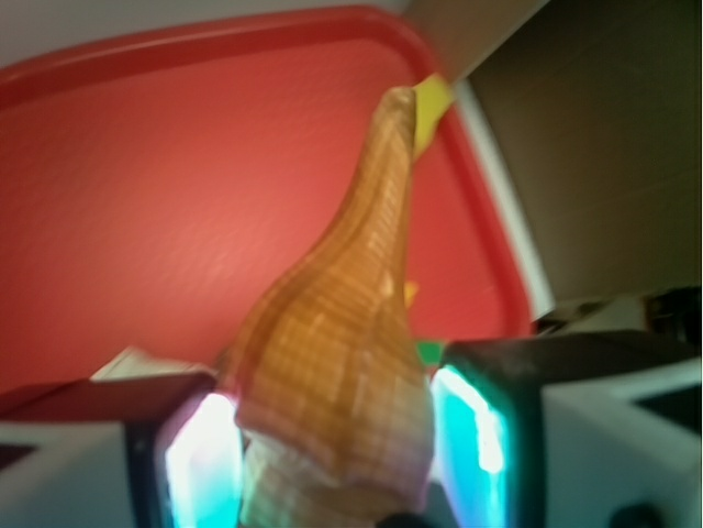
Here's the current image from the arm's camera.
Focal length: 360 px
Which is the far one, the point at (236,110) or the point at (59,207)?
The point at (236,110), I'd say.
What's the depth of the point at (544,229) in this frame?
Its depth is about 28.0 cm.
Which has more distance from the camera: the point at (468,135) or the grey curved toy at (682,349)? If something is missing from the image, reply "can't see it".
can't see it
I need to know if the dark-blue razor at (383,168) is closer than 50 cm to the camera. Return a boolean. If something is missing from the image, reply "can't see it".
can't see it
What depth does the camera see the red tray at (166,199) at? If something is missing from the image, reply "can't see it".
It's about 20.9 cm away.
